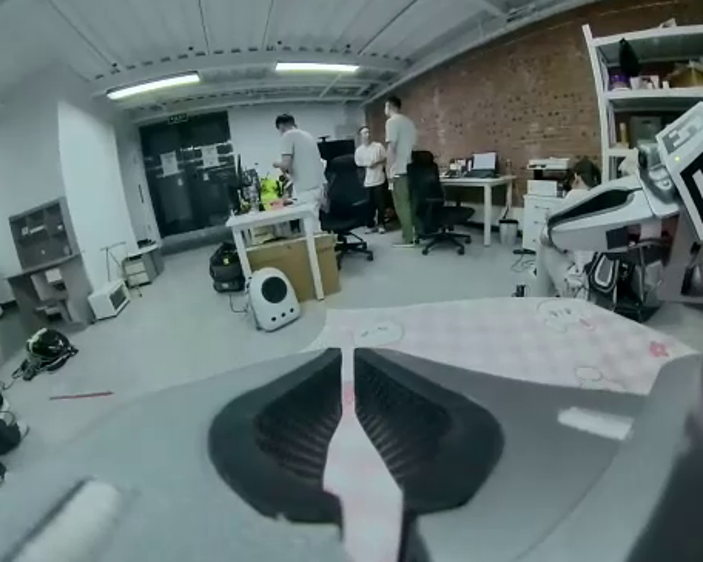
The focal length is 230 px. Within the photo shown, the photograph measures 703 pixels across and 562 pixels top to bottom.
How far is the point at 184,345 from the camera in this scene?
142.0 centimetres

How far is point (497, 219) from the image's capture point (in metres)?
2.739

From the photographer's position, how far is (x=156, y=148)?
2.984 m

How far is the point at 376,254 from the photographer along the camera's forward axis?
2607 millimetres

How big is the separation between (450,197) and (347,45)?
2.679m

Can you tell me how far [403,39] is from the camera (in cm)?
209.0

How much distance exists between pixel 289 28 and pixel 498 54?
8.354 feet

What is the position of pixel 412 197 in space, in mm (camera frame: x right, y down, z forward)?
(666, -884, 2367)

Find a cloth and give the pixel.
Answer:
[364, 495]

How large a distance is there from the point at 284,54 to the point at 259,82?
78.5 cm

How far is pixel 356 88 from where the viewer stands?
12.144 feet

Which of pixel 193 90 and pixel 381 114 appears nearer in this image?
pixel 193 90

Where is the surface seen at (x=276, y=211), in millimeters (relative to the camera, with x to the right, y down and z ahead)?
(-528, -479, 1542)

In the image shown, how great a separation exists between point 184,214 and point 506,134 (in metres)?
5.347

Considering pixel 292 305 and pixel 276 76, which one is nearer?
pixel 292 305

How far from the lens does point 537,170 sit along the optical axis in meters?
1.941

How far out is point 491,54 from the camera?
5.933 ft

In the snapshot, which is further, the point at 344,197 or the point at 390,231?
the point at 390,231
